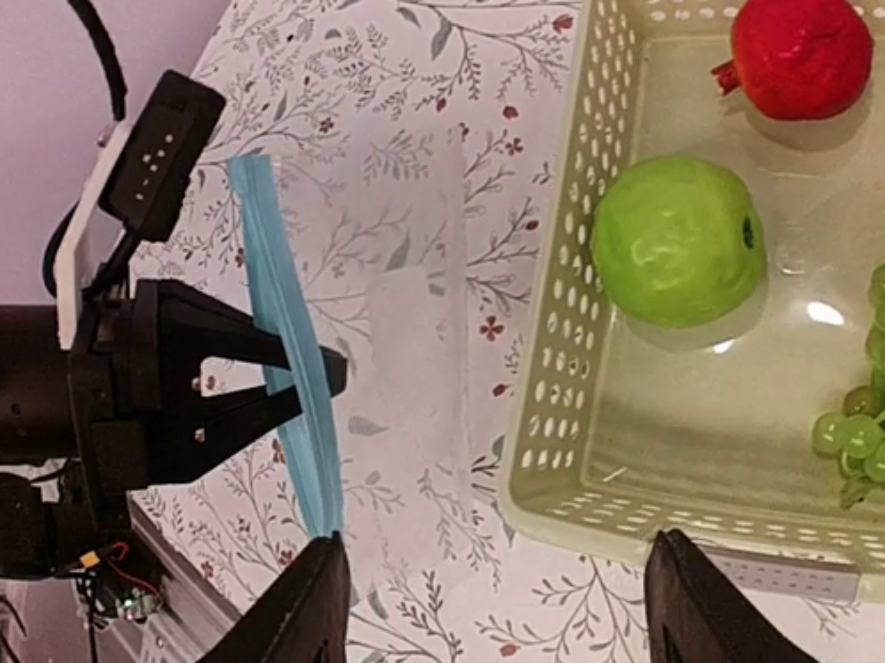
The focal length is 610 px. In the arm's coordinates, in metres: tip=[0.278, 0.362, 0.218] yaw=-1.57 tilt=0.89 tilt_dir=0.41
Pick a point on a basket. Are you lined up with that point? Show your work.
Basket: at (640, 434)
Going straight down, the gripper lands at: (687, 492)
Offset right in the picture ≈ -0.022 m
Offset up in the picture ≈ 0.031 m
Picture right, in the arm's axes = (cos(yaw), sin(yaw)) = (cos(-1.57), sin(-1.57)) = (0.001, -1.000)
Picture up, in the arm's axes = (-sin(yaw), cos(yaw)) = (1.000, 0.001)
Move = offset right * picture right + offset up * picture up = -0.022 * (0.001, -1.000) + 0.031 * (1.000, 0.001) = (0.031, 0.022) m
New position = tip + move = (0.278, 0.362) + (0.031, 0.022) = (0.309, 0.384) m
Distance to move = sqrt(0.031^2 + 0.022^2) = 0.038 m
Lined up (within 0.02 m)? 0.038 >= 0.02, so no
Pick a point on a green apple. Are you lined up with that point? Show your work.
Green apple: at (676, 233)
Going straight down, the gripper lands at: (687, 492)
Offset right in the picture ≈ 0.017 m
Offset up in the picture ≈ 0.105 m
Picture right, in the arm's axes = (cos(yaw), sin(yaw)) = (cos(-1.57), sin(-1.57)) = (0.001, -1.000)
Picture up, in the arm's axes = (-sin(yaw), cos(yaw)) = (1.000, 0.001)
Move = offset right * picture right + offset up * picture up = 0.017 * (0.001, -1.000) + 0.105 * (1.000, 0.001) = (0.105, -0.017) m
New position = tip + move = (0.278, 0.362) + (0.105, -0.017) = (0.383, 0.345) m
Distance to move = sqrt(0.105^2 + (-0.017)^2) = 0.106 m
Lined up (within 0.02 m)? 0.106 >= 0.02, so no
